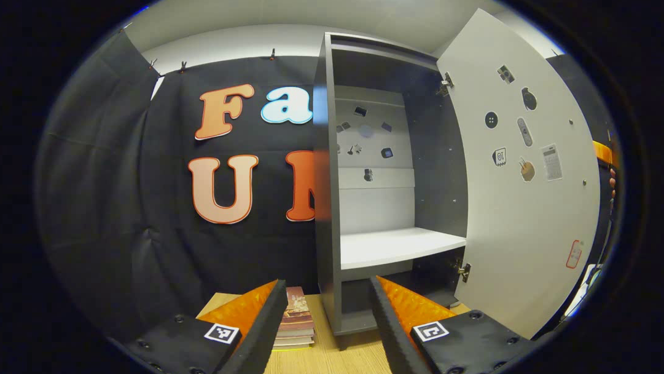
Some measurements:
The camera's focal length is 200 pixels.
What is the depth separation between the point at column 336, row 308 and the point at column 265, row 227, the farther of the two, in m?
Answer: roughly 0.380 meters
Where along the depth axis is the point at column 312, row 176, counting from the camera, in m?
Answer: roughly 0.721 meters
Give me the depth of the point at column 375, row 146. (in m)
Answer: roughly 0.649 meters
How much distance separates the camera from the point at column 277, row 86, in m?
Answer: roughly 0.771 meters
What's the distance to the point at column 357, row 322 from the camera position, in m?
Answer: roughly 0.351 meters
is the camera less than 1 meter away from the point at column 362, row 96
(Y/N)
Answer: Y
